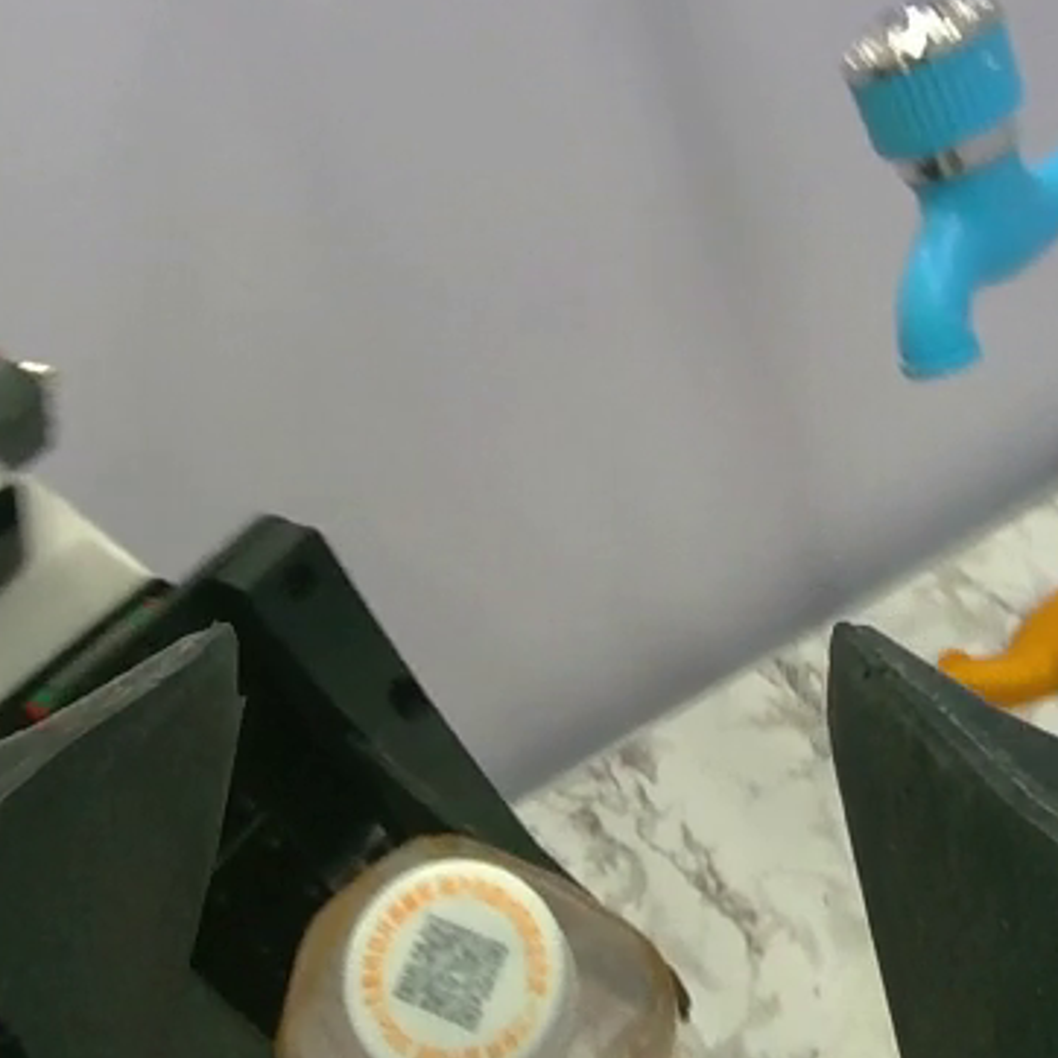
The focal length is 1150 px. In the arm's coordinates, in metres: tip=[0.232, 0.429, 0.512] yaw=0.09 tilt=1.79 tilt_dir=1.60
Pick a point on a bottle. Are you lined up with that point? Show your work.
Bottle: at (477, 1030)
Where the gripper would land if lowered vertically: (661, 949)
Gap right in the image ~ -0.015 m
Gap up in the image ~ -0.034 m
Image right, in the arm's axes = (cos(yaw), sin(yaw)) = (cos(0.09), sin(0.09)) = (0.996, 0.090)
Image up, in the arm's axes = (-sin(yaw), cos(yaw)) = (-0.090, 0.996)
Move = gap right * image right + gap up * image up = -0.015 * (0.996, 0.090) + (-0.034) * (-0.090, 0.996) = (-0.012, -0.035) m
New position = tip + move = (0.232, 0.429) + (-0.012, -0.035) = (0.220, 0.394) m
Distance to move = sqrt((-0.012)**2 + (-0.035)**2) = 0.037 m
Lined up (within 0.02 m)? 0.037 >= 0.02, so no
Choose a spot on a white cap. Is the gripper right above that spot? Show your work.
White cap: at (457, 963)
Where the gripper would land if lowered vertically: (661, 949)
Gap right in the image ~ -0.016 m
Gap up in the image ~ -0.027 m
Image right, in the arm's axes = (cos(yaw), sin(yaw)) = (cos(0.09), sin(0.09)) = (0.996, 0.090)
Image up, in the arm's axes = (-sin(yaw), cos(yaw)) = (-0.090, 0.996)
Move = gap right * image right + gap up * image up = -0.016 * (0.996, 0.090) + (-0.027) * (-0.090, 0.996) = (-0.014, -0.028) m
New position = tip + move = (0.232, 0.429) + (-0.014, -0.028) = (0.218, 0.401) m
Distance to move = sqrt((-0.014)**2 + (-0.028)**2) = 0.031 m
Lined up (within 0.02 m)? 0.031 >= 0.02, so no
